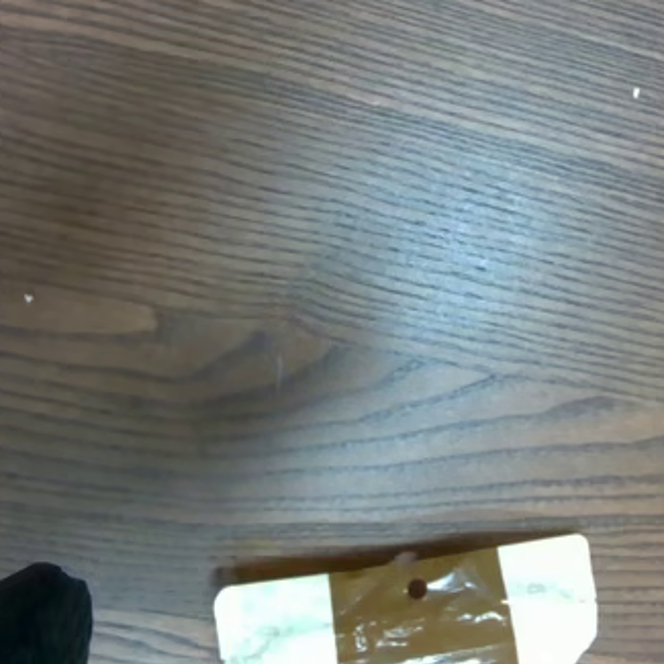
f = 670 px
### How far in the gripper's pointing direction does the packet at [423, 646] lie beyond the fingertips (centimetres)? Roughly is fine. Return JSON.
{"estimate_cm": 12}

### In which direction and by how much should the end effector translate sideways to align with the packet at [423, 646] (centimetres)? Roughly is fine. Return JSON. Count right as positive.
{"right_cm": 1}

